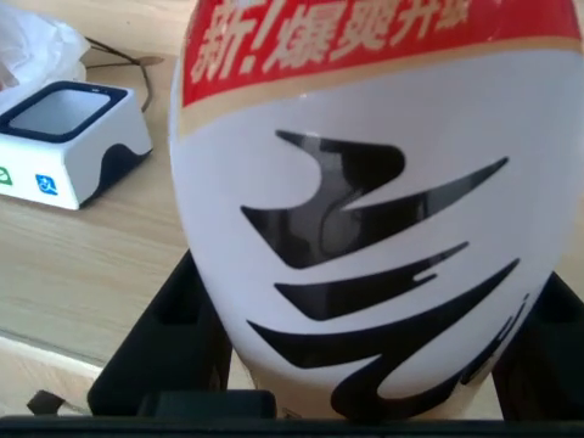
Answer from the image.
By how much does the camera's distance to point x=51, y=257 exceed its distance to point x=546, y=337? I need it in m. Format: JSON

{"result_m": 0.253}

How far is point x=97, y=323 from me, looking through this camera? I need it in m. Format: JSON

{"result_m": 0.279}

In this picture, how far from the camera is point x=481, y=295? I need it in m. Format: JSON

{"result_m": 0.062}

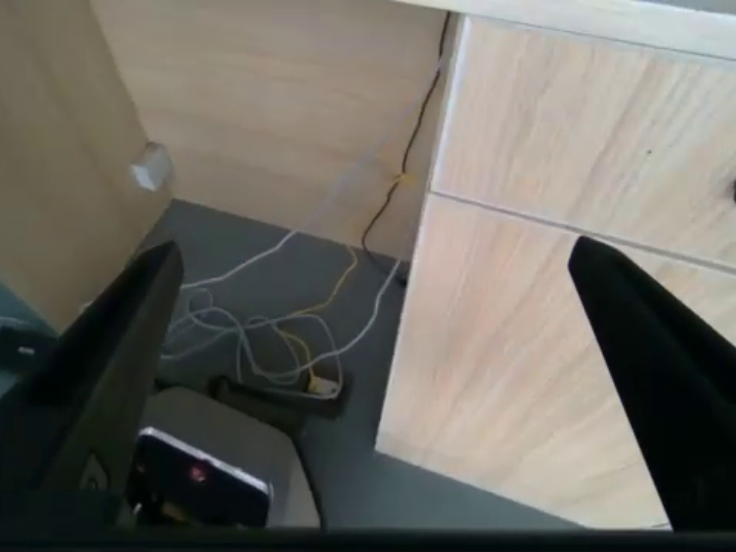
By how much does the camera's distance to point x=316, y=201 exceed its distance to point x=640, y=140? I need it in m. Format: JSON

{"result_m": 0.899}

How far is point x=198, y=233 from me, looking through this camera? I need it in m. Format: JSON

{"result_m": 1.303}

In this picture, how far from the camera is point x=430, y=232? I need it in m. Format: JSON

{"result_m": 0.430}

